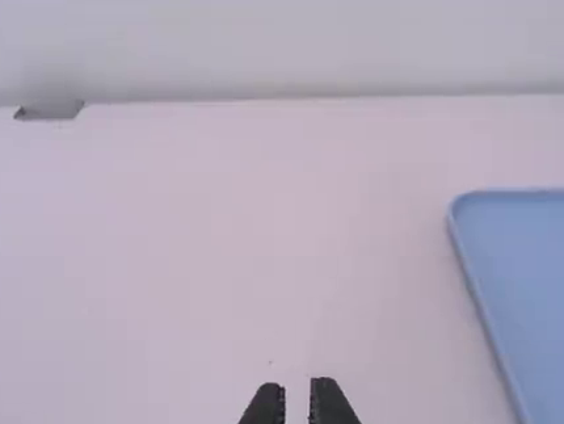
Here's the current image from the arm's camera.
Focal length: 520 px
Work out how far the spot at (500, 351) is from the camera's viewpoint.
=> 28.0 centimeters
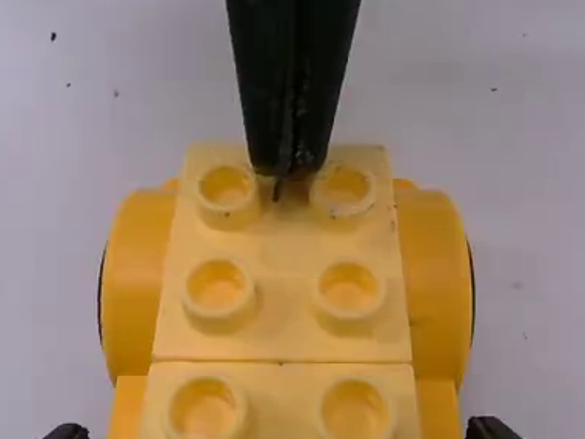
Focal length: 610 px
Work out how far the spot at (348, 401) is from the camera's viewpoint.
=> 7.1 centimeters
